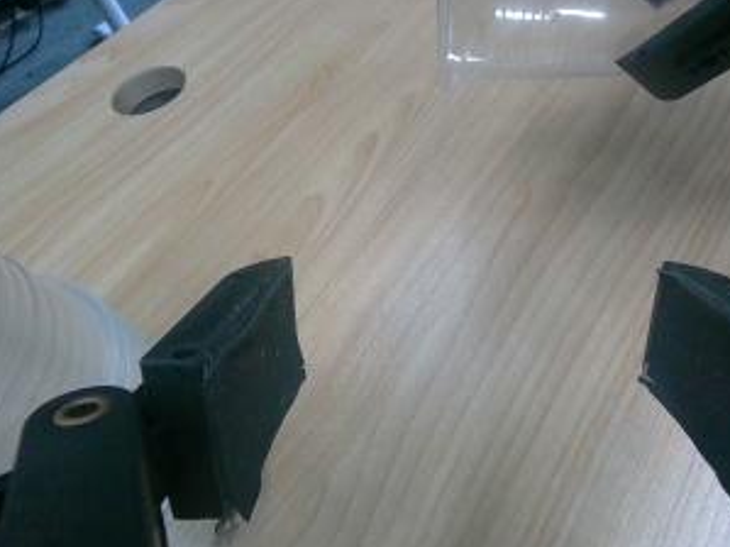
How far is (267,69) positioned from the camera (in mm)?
348

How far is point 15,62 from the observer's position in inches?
67.25

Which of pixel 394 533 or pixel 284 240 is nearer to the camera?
pixel 394 533

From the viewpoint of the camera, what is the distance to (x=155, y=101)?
0.367 metres

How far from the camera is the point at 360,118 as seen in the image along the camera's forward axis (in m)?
0.301

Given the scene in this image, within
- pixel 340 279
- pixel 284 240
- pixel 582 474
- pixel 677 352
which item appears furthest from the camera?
pixel 284 240

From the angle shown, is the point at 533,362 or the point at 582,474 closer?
the point at 582,474

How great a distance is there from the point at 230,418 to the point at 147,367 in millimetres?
13

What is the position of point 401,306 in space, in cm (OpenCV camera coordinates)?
(1.6, 1.4, 22.4)

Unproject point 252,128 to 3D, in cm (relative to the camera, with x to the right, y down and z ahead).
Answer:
(-6.4, -8.4, 31.6)

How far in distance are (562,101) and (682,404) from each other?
0.226 meters

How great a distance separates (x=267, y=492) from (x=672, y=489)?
5.44 inches

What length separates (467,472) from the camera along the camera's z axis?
18.0 cm

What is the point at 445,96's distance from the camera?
0.297 m

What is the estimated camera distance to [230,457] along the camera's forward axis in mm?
75

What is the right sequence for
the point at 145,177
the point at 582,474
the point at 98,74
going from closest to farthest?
the point at 582,474 < the point at 145,177 < the point at 98,74

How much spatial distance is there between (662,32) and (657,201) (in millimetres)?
86

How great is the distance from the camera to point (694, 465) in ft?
0.535

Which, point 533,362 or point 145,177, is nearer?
point 533,362

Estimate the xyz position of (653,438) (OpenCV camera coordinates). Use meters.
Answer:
(0.099, 0.057, 0.171)

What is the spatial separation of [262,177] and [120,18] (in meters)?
1.548

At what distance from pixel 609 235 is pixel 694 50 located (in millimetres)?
84

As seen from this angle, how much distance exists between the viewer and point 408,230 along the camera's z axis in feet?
0.811
